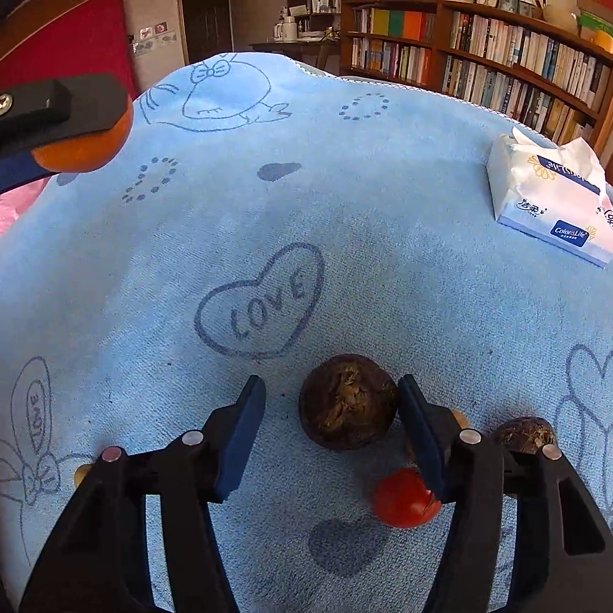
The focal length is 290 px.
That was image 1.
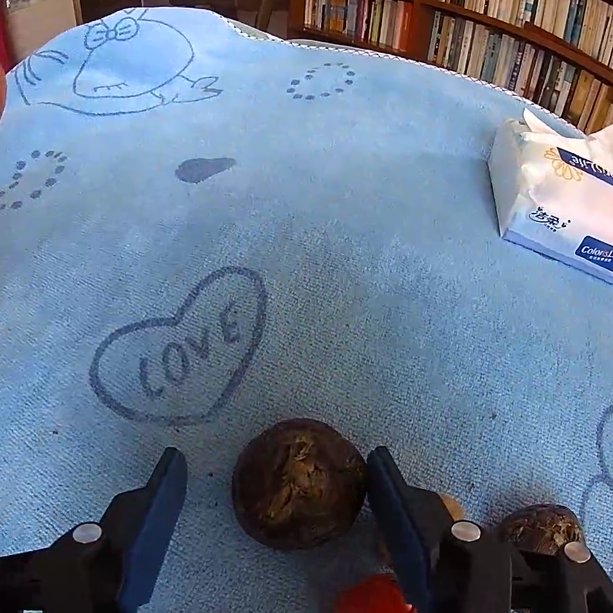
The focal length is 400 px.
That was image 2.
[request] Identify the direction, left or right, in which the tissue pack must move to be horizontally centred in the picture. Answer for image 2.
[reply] left
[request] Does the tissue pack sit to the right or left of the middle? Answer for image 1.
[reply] right
